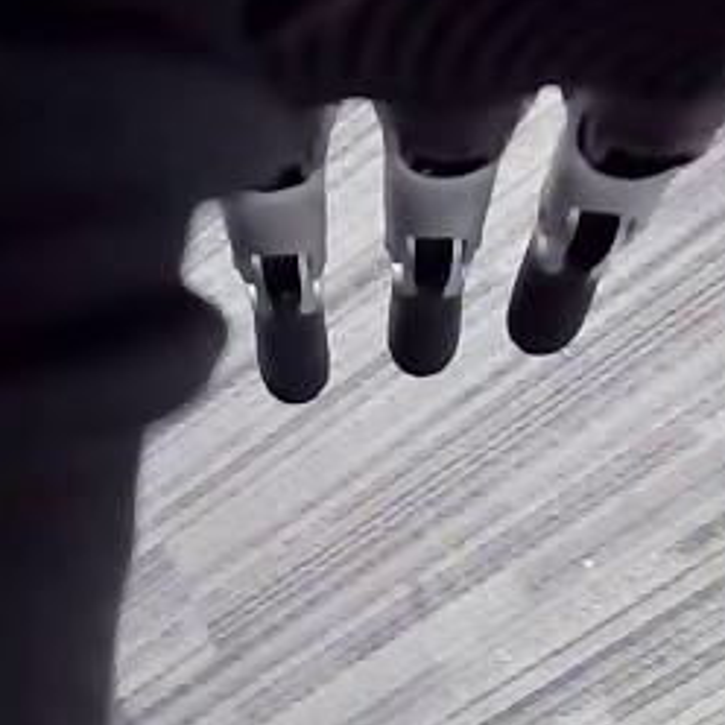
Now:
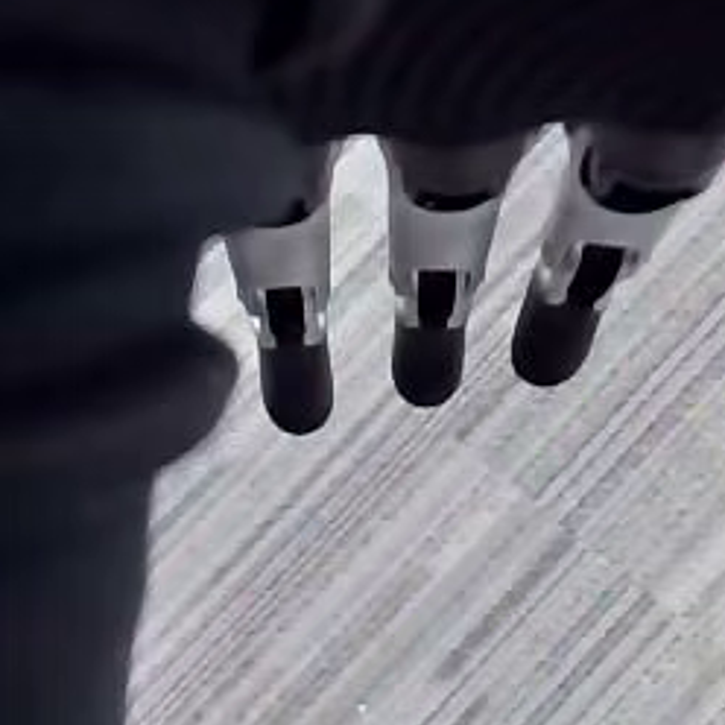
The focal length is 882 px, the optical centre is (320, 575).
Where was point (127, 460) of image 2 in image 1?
on the gripper
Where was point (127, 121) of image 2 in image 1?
on the gripper
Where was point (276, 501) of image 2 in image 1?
hidden
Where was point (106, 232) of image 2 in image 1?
on the gripper
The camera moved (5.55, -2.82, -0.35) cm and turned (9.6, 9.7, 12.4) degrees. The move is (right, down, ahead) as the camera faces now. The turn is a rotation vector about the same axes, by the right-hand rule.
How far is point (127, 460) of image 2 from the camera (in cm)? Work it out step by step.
Same point in image 1: it moves with the camera, so can't triangulate
Depth by eye ≈ 5.6 cm
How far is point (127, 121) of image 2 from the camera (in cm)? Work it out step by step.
Same point in image 1: it moves with the camera, so can't triangulate
Depth by eye ≈ 5.0 cm
